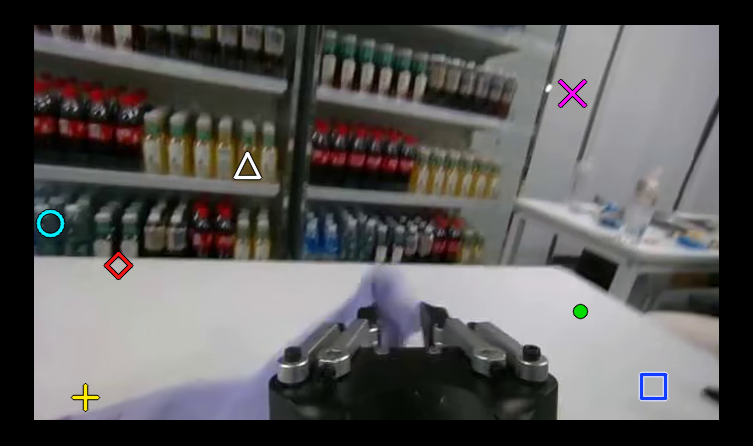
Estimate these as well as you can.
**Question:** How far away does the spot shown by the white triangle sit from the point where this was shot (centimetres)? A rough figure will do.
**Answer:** 127cm

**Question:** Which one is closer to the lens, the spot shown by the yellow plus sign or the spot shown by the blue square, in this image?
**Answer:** The spot shown by the yellow plus sign

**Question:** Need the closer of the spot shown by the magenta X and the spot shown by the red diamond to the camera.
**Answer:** The spot shown by the red diamond

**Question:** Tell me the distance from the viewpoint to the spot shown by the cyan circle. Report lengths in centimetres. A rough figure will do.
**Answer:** 109cm

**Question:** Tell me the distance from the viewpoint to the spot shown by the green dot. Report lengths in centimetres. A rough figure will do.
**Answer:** 63cm

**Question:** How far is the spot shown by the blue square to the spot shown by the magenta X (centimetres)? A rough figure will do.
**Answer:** 219cm

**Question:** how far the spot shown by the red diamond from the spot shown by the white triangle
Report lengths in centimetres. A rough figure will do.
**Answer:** 83cm

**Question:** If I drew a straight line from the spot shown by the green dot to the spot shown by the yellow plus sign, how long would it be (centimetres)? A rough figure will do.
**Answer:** 69cm

